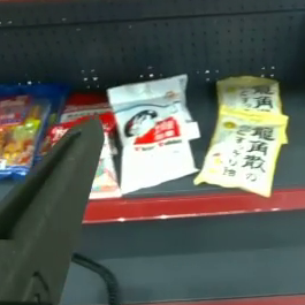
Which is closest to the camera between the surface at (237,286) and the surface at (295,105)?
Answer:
The surface at (295,105)
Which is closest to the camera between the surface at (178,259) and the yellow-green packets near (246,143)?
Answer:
The yellow-green packets near (246,143)
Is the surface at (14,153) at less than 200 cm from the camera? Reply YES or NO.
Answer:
YES
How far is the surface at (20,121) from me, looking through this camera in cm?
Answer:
79.8 cm
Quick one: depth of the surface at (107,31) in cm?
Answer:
77.1 cm
